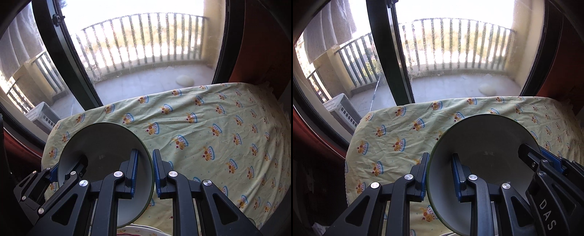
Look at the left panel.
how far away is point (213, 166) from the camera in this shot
Close to 22.1 cm.
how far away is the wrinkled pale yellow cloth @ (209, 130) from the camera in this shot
Close to 27.4 cm.
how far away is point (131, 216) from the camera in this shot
Close to 7.9 cm.
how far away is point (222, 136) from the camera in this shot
Close to 25.7 cm.
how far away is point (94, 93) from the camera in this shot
Close to 51.2 cm.
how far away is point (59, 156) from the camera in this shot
Close to 27.8 cm.
